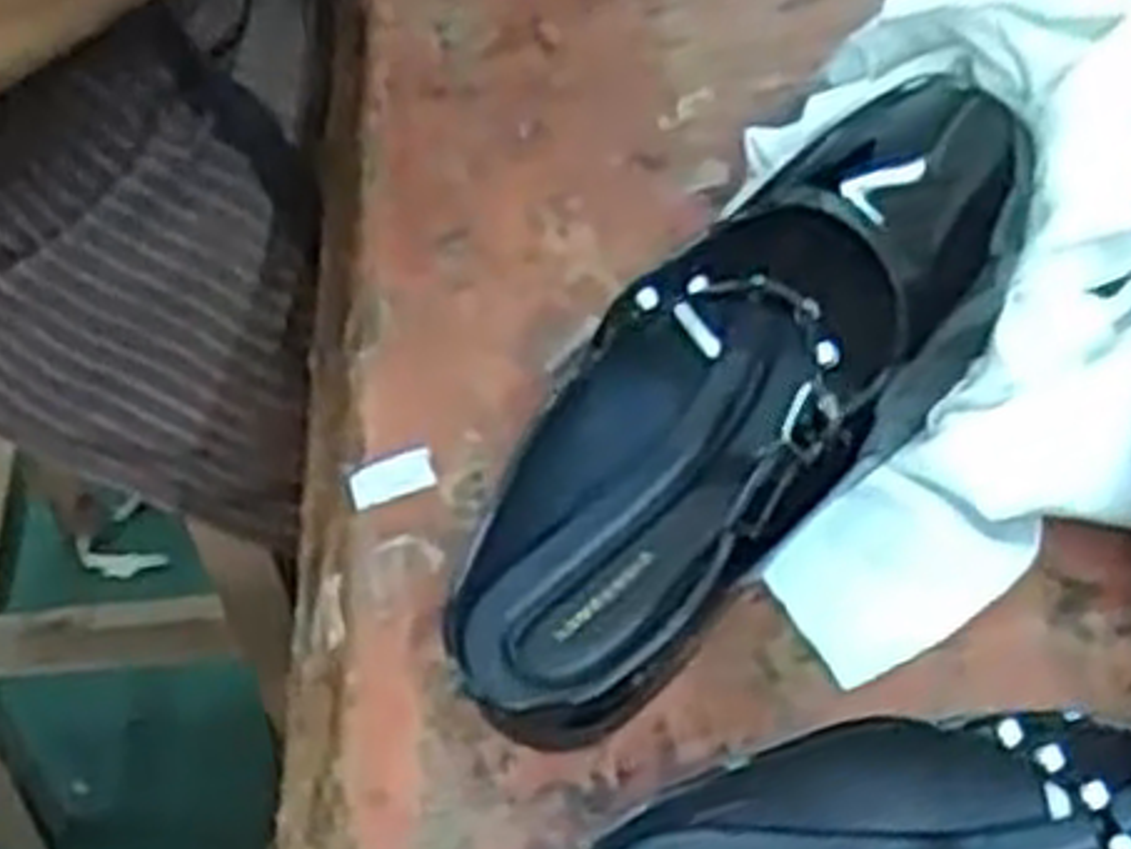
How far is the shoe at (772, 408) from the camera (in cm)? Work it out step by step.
Edge pixels: (1013, 108), (459, 683)
Real size across the view ≈ 23.2 cm
Size in the image = √((1013 − 459)² + (683 − 108)²) = 798 px
Focal length ≈ 1800 px
Depth = focal length × real size ÷ size in the image = 1800 × 23.2 ÷ 798 = 52.3 cm
